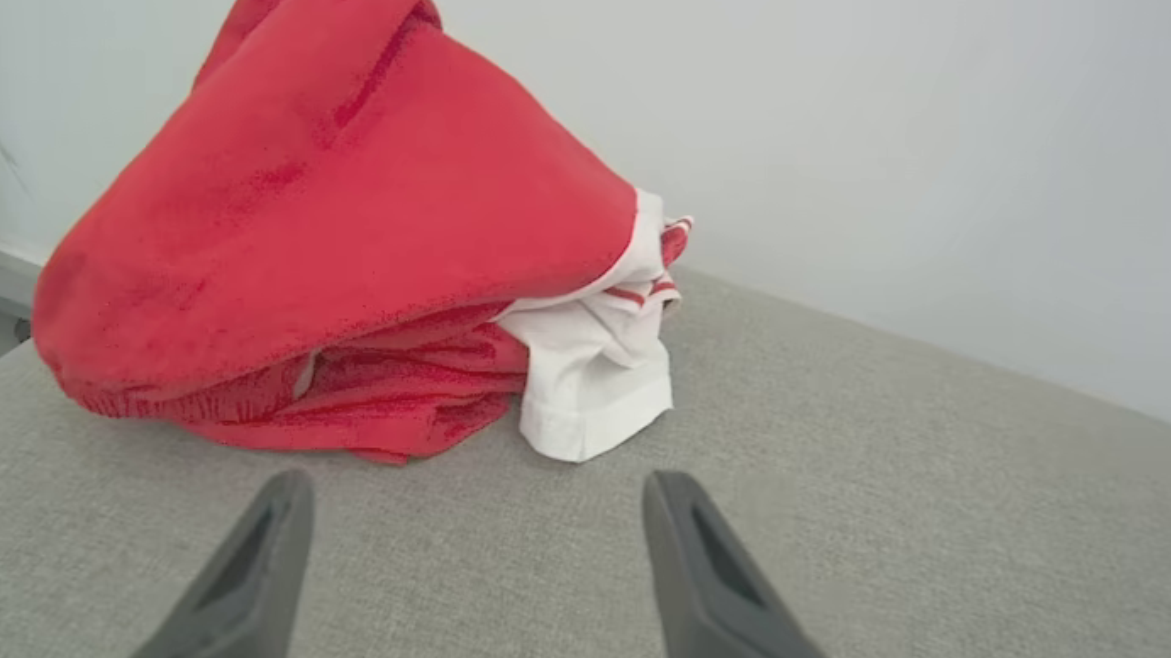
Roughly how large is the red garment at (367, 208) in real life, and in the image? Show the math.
Real span ≈ 17.6 cm
Endpoints: (212, 437), (473, 53)
Apparent span = √((473 - 212)² + (437 - 53)²) = 464 px
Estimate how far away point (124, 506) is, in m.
0.26
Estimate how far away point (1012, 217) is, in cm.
53.4
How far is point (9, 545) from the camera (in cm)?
24.8
